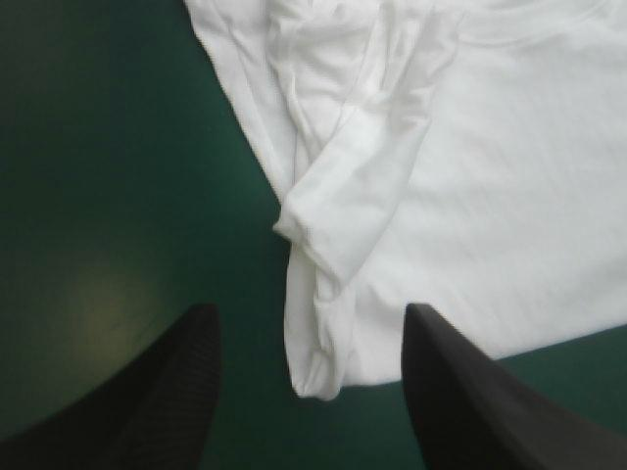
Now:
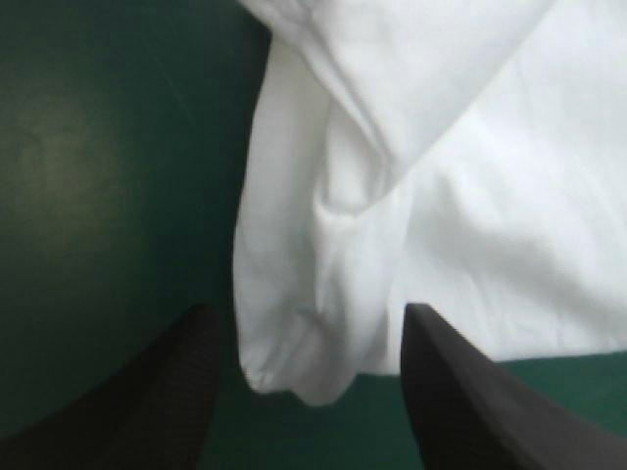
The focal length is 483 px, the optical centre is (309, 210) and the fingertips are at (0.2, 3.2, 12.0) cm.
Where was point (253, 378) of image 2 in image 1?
[298, 391]
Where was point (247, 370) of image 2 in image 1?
[295, 387]
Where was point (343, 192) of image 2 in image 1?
[324, 294]
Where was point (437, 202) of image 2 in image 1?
[370, 296]
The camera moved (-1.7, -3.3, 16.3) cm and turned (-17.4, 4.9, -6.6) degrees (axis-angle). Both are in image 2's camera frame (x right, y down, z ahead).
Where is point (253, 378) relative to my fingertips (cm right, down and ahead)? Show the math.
In image 1: (298, 391)
Lens distortion: small
Corrected for the turn = (298, 391) rotated by (17.4, -4.9, 6.6) degrees = (247, 233)
Disparity in y = 233 - 378 = -145 px
Pixels from centre = 233 - 210 = 23 px
Depth = (focal length * move down - pixels from centre * move ahead) / disparity = (483 * (-3.3) - 23 * 16.3) / (-145) = (-1593.9 - 374.9) / (-145) = -1968.8 / (-145) = 13.6 cm
Right of the camera = (x - centre x) * depth / focal length = (253 - 309) * 13.6 / 483 = -1.6 cm
Down from the camera = (y - centre y) * depth / focal length = (378 - 210) * 13.6 / 483 = 4.7 cm
From the fingertips = (right, down, depth) - fingertips = (-1.6, 4.7, 13.6) - (0.2, 3.2, 12.0) = (-1.8, 1.5, 1.6) cm
Between the fingers? no
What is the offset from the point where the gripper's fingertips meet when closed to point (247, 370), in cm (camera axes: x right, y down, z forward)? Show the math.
In image 1: (295, 387)
Lens distortion: small
Corrected for the turn = (295, 387) rotated by (17.4, -4.9, 6.6) degrees = (244, 229)
Disparity in y = 229 - 370 = -141 px
Pixels from centre = 229 - 210 = 19 px
Depth = (focal length * move down - pixels from centre * move ahead) / disparity = (483 * (-3.3) - 19 * 16.3) / (-141) = (-1593.9 - 309.7) / (-141) = -1903.6 / (-141) = 13.5 cm
Right of the camera = (x - centre x) * depth / focal length = (247 - 309) * 13.5 / 483 = -1.7 cm
Down from the camera = (y - centre y) * depth / focal length = (370 - 210) * 13.5 / 483 = 4.5 cm
From the fingertips = (right, down, depth) - fingertips = (-1.7, 4.5, 13.5) - (0.2, 3.2, 12.0) = (-1.9, 1.3, 1.5) cm
Between the fingers? maybe
